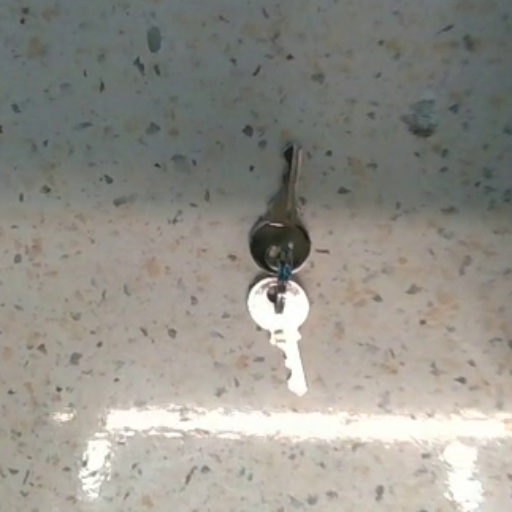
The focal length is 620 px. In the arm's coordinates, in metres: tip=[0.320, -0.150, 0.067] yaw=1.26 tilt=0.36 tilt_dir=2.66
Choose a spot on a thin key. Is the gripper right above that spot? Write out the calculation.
Thin key: pixel (276, 309)
Spot straight below the gripper: (214, 307)
Error right in the image ≈ 0.013 m
Error up in the image ≈ 0.001 m
Image right, in the arm's axes = (cos(yaw), sin(yaw)) = (cos(1.26), sin(1.26)) = (0.306, 0.952)
Image up, in the arm's axes = (-sin(yaw), cos(yaw)) = (-0.952, 0.306)
Move = error right · image right + error up · image up = 0.013 · (0.306, 0.952) + 0.001 · (-0.952, 0.306) = (0.003, 0.013) m
New position = tip + move = (0.320, -0.150) + (0.003, 0.013) = (0.323, -0.137) m
Length of the move = √(0.003² + 0.013²) = 0.013 m
Lined up (within 0.02 m)? 0.013 < 0.02, so yes
